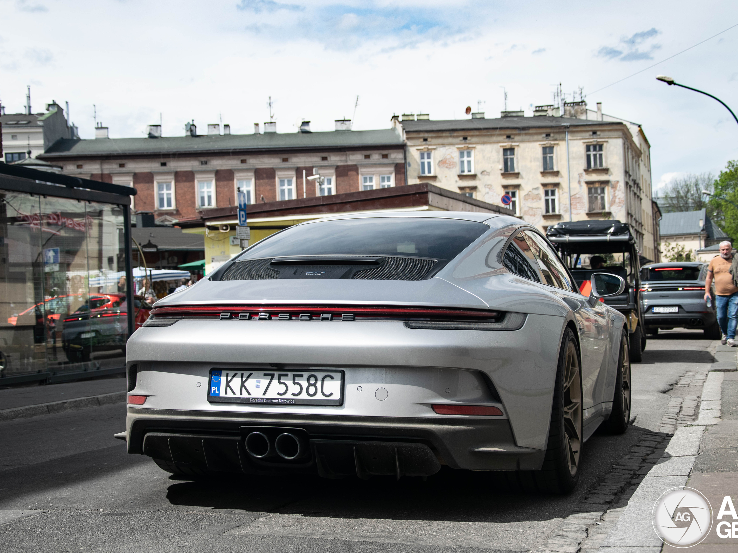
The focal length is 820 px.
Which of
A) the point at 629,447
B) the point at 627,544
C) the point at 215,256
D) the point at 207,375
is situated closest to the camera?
the point at 627,544

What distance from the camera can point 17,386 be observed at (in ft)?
38.2

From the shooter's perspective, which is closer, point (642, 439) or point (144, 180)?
point (642, 439)

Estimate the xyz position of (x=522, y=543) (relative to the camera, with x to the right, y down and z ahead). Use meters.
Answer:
(0.63, 1.09, 3.32)

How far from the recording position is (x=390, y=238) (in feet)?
14.1

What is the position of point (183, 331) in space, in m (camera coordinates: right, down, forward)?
(-0.84, 0.25, 3.73)

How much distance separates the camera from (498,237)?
436cm

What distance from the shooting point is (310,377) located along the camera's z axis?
138 inches

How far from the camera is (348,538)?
11.3 feet

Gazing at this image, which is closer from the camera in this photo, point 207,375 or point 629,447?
point 207,375

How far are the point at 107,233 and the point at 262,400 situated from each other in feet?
34.6

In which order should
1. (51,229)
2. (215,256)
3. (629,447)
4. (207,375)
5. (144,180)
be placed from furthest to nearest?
(144,180) → (215,256) → (51,229) → (629,447) → (207,375)

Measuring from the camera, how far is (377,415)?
3400mm

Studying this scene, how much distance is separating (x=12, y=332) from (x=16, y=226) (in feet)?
4.97

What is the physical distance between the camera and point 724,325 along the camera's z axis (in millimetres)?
14202

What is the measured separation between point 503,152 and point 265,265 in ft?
199

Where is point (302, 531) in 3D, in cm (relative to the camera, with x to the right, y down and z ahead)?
(-29, 111, 357)

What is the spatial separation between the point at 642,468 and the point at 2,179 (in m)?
9.50

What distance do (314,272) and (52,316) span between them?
947cm

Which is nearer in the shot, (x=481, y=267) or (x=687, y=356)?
(x=481, y=267)

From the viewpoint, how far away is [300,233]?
4.73 metres

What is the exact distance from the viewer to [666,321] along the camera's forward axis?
16588mm

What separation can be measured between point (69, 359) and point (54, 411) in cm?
320
